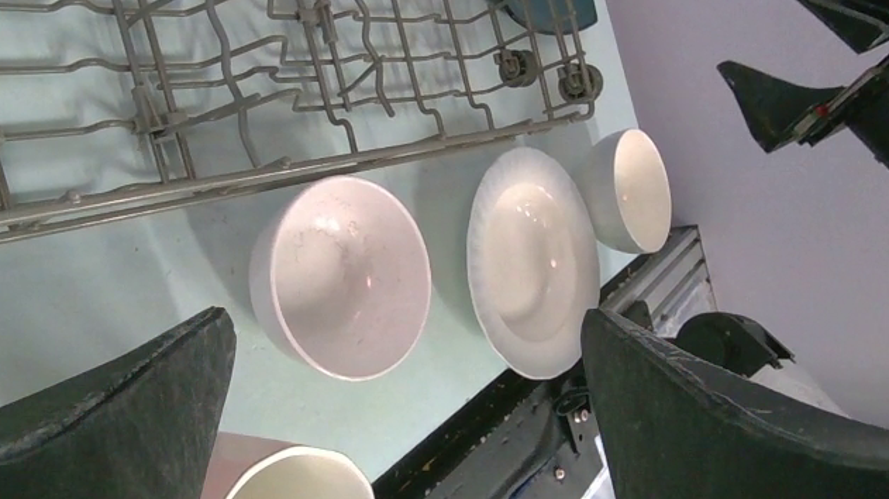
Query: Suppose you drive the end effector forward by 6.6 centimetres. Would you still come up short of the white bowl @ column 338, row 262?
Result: Yes.
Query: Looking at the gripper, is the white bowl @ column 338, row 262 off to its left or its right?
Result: left
